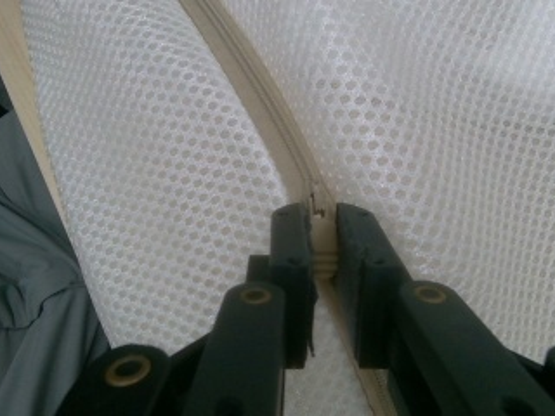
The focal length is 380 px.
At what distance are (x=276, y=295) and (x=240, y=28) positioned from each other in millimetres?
110

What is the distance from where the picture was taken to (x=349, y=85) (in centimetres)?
11.2

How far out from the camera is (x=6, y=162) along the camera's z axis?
27.1 cm

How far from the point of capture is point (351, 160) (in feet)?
0.352

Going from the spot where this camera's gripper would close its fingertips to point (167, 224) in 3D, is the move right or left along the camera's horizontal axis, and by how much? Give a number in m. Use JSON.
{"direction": "left", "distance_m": 0.042}

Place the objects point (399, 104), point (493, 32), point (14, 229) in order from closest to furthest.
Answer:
point (399, 104), point (493, 32), point (14, 229)

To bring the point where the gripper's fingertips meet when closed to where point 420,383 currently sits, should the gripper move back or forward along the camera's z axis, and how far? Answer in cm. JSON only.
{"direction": "back", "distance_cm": 5.3}

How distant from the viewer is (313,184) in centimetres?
10.6

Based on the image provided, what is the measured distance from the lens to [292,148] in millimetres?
110

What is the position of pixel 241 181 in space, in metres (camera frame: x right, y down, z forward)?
(-0.010, -0.007, 0.104)

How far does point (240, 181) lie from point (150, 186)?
2.9 centimetres

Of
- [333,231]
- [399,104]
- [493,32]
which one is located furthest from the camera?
[493,32]

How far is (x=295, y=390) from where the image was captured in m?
0.094

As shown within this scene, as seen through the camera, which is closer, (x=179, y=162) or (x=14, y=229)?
(x=179, y=162)

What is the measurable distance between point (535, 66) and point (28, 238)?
291mm

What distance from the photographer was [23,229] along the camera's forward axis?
0.820 ft

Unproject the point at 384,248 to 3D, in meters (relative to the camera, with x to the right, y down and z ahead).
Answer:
(0.023, 0.009, 0.079)

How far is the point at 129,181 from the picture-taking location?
11.6cm

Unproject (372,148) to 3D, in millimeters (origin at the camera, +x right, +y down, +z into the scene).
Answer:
(27, -17, 107)

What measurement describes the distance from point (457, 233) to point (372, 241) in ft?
0.150

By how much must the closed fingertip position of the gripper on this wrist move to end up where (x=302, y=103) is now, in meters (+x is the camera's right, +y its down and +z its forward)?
(-0.003, -0.039, 0.005)

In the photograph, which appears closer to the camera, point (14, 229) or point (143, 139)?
point (143, 139)

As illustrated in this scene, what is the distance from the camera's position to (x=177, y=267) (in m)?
0.105

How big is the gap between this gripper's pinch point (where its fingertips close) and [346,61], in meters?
0.052

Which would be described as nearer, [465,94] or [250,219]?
[250,219]

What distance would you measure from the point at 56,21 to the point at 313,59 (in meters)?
0.095
